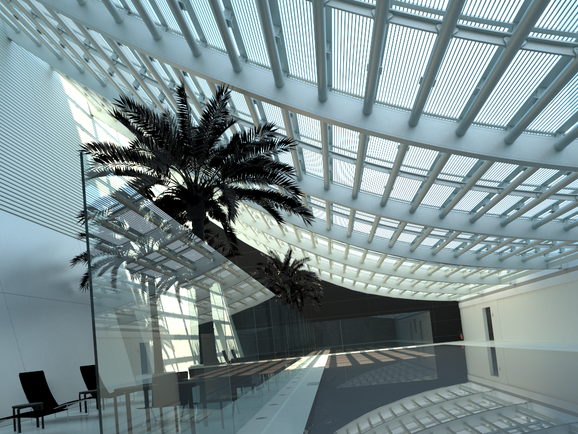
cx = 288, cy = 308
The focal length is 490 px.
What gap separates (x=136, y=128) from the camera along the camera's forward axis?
34.6ft

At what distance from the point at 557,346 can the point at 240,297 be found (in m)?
16.5

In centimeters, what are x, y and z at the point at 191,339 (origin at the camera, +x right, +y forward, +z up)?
(-107, 540, -34)

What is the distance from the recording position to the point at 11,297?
12786mm

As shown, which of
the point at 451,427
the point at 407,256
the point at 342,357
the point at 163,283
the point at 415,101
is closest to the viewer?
the point at 163,283

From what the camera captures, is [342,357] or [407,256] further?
[342,357]

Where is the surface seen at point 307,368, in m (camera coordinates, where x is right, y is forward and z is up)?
(0.83, 22.28, -2.69)

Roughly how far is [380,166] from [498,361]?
7.52 m

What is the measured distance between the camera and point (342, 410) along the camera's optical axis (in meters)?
8.60

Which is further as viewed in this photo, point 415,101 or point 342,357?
point 342,357

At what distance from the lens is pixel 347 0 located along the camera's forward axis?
23.5ft

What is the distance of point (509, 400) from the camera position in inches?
309

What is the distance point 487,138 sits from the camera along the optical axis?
978 cm

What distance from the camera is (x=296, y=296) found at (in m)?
37.8

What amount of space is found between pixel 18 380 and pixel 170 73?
8.86 meters

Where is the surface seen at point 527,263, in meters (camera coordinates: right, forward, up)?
(10.34, 21.34, 1.95)

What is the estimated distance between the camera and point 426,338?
3861 cm

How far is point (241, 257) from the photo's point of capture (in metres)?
41.7

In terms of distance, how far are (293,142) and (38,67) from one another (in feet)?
42.0

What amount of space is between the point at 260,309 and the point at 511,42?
21.9 feet

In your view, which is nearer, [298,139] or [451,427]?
[451,427]

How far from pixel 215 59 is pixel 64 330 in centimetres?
904

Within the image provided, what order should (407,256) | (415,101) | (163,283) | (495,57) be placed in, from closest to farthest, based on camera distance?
(163,283), (495,57), (415,101), (407,256)
